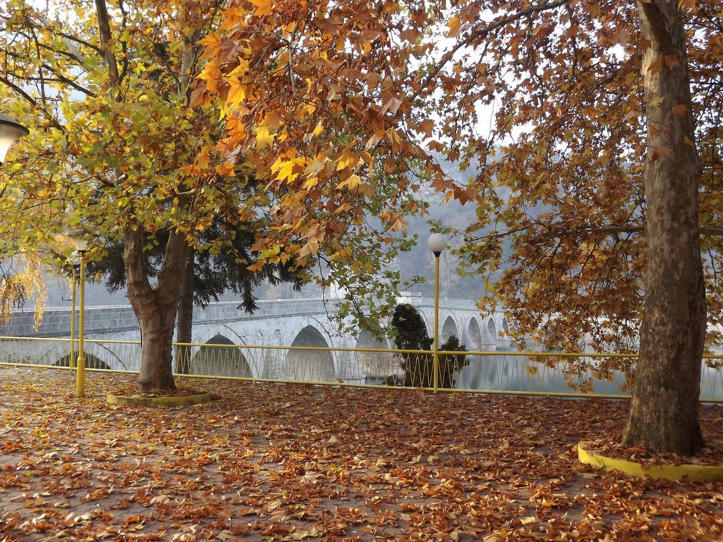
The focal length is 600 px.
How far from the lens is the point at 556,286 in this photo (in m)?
10.6

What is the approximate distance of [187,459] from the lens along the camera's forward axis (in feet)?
21.4

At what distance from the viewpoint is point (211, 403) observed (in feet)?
35.1

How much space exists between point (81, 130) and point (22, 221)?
237 centimetres

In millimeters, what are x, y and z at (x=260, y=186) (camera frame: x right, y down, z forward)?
(-2074, -1739, 12305)

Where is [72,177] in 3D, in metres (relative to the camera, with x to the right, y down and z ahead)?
(-5.34, -1.73, 11.06)

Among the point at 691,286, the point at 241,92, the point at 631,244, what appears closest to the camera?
the point at 241,92

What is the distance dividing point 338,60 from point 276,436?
504 centimetres

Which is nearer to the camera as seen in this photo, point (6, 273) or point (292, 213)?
point (292, 213)

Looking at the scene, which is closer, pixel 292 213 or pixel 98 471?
pixel 292 213

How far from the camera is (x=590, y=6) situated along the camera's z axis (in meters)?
5.43

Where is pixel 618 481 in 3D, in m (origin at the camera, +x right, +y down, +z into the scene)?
(2.37, 1.94, 5.52)

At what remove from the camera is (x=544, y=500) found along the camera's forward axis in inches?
197

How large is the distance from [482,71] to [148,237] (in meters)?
7.36

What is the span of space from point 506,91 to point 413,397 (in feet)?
19.2

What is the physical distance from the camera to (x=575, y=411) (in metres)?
9.77

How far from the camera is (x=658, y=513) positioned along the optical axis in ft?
15.5

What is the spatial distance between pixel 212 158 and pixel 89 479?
442 cm

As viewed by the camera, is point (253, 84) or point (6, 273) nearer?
point (253, 84)

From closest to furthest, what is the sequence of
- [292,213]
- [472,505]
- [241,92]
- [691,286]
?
1. [241,92]
2. [292,213]
3. [472,505]
4. [691,286]

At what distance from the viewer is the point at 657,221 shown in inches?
239

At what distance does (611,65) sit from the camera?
9.66 metres

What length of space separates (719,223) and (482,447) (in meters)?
5.44
